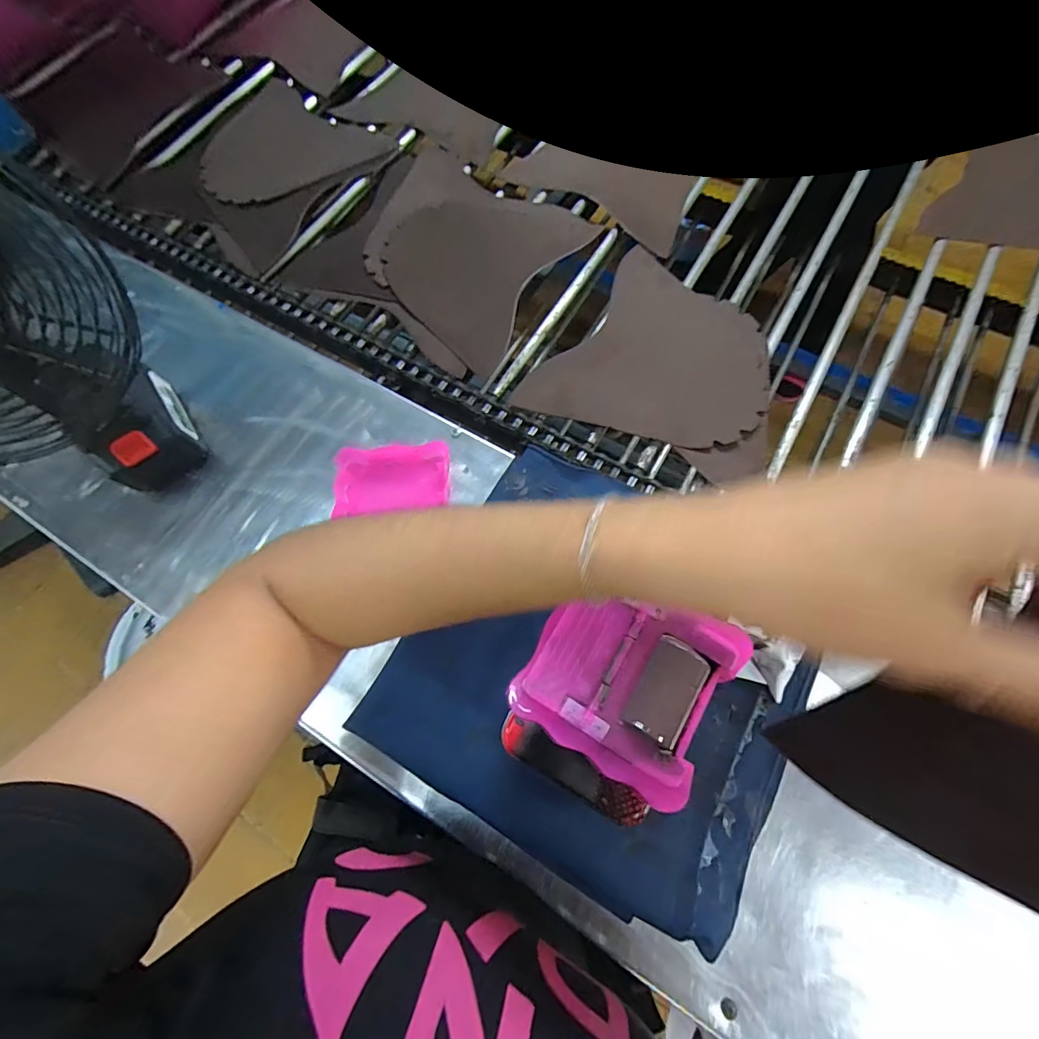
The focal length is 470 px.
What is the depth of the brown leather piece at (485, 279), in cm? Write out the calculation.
Edges: (563, 208), (452, 353)
Actual size ~ 22.1 cm
Size in pixels = sqrt((563 - 452)**2 + (353 - 208)**2) = 183 px
Distance from the camera = focal length * actual size / size in pixels = 470 * 22.1 / 183 = 56.8 cm
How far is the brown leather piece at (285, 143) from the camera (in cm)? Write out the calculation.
Edges: (222, 202), (383, 134)
Actual size ~ 24.4 cm
Size in pixels = sqrt((383 - 222)**2 + (202 - 134)**2) = 175 px
Distance from the camera = focal length * actual size / size in pixels = 470 * 24.4 / 175 = 65.5 cm
